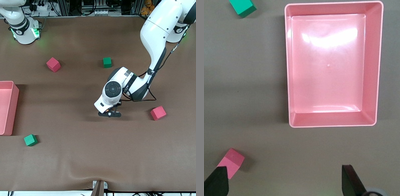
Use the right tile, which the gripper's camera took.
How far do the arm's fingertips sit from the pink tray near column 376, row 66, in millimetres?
Approx. 435 mm
